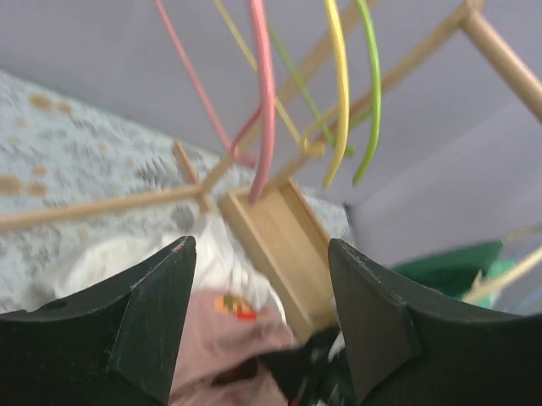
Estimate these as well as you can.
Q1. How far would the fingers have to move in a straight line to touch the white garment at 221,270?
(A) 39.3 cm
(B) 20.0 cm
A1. (A) 39.3 cm

